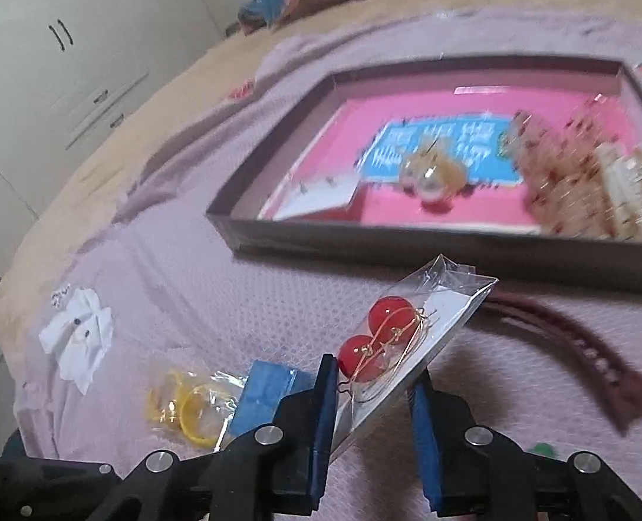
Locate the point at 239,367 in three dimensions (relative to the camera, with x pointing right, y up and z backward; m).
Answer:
(-0.048, -0.061, -0.200)

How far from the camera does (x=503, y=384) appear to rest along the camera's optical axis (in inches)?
5.22

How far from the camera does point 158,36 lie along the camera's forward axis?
2.023 metres

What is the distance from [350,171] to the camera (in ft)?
0.912

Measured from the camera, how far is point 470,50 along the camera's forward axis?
35.8cm

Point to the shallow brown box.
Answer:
(453,250)

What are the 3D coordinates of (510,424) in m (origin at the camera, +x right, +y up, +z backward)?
(0.075, -0.067, -0.121)

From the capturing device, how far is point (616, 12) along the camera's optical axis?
14.52 inches

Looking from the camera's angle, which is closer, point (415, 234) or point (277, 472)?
point (277, 472)

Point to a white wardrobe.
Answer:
[22,38]

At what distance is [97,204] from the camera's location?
58.8cm

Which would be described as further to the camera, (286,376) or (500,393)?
(286,376)

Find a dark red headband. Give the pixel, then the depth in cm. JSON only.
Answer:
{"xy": [582, 350], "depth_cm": 11.2}

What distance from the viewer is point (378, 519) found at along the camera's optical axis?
118 millimetres

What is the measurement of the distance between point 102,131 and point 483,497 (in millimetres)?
2477

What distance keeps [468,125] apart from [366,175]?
0.094 m

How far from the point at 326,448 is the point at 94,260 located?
1.400 feet

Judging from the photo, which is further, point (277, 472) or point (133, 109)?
point (133, 109)

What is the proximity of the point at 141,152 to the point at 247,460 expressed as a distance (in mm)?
755

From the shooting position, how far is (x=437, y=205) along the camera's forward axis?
8.58 inches
